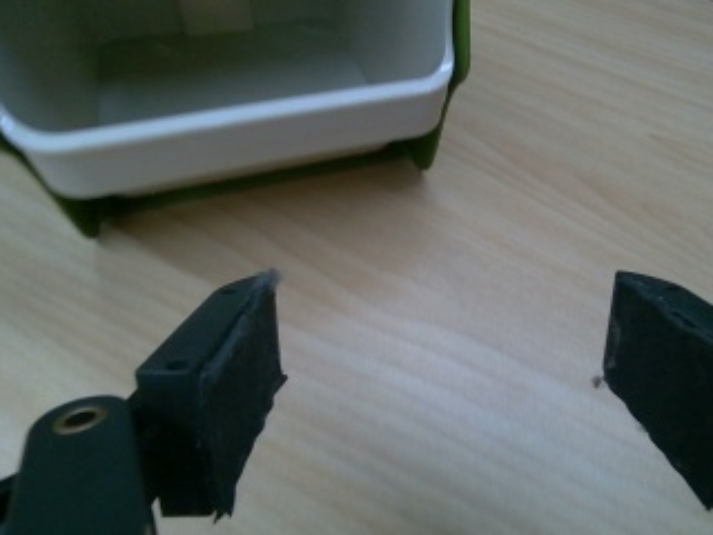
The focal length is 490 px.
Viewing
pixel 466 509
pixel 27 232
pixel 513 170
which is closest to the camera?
pixel 466 509

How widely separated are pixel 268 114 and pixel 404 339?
0.089 m

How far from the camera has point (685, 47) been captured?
0.302 m

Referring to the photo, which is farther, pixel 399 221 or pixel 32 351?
pixel 399 221

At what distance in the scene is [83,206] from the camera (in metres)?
0.184

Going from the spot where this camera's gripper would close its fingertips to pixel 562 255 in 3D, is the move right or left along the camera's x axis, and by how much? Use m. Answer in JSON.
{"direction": "right", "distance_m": 0.069}

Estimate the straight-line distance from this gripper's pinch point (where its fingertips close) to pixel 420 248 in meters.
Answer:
0.090

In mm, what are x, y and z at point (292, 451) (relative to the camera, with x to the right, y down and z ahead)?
(-19, 57, 153)

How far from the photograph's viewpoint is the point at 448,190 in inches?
8.63

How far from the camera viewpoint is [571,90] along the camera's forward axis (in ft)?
0.883

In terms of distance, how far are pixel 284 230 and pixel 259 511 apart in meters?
0.105

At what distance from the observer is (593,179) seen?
226 millimetres

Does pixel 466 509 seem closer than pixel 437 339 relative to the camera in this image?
Yes

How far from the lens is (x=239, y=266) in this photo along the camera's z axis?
0.193 metres

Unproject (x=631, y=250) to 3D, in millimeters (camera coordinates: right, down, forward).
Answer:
(120, -7, 201)

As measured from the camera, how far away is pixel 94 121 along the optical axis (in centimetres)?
22.1

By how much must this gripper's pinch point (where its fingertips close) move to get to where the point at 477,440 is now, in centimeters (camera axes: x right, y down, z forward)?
(2.1, 5.0, 4.4)

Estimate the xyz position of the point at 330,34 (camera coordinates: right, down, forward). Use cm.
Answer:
(-1.4, -13.0, 27.1)

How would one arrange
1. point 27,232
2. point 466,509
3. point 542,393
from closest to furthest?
point 466,509 < point 542,393 < point 27,232

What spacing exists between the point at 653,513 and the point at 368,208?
0.497 ft

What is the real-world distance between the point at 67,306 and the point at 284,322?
0.253 ft

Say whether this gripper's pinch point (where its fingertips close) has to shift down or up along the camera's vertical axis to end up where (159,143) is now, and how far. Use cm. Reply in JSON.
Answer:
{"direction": "up", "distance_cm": 4.4}

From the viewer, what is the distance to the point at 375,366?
0.170m

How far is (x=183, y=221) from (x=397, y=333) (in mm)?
100

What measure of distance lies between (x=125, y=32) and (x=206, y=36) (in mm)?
39

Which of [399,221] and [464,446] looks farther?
[399,221]

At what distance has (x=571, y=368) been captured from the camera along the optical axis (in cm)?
16.9
